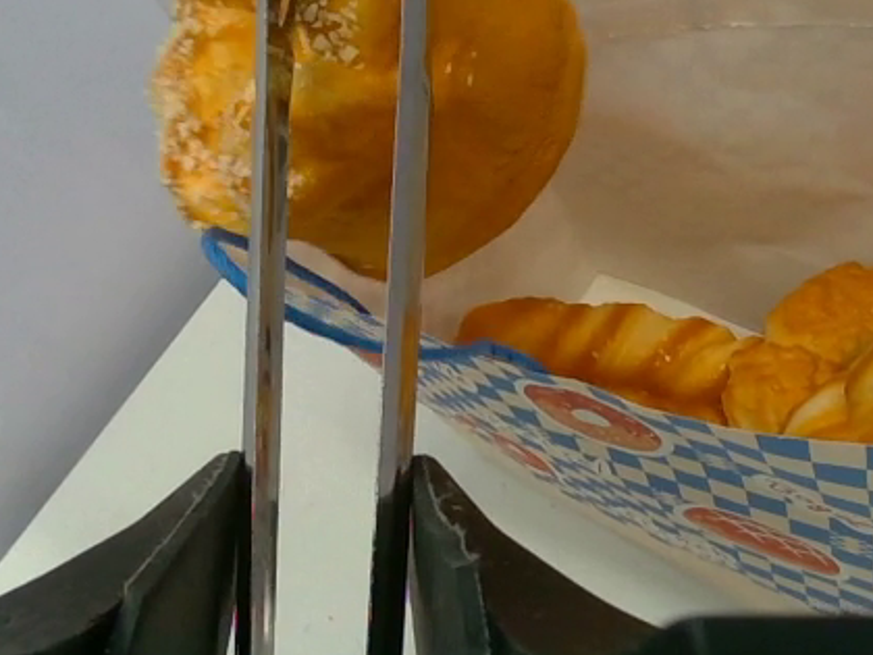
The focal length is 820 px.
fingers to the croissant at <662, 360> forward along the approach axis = 19.1 cm
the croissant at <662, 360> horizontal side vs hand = right
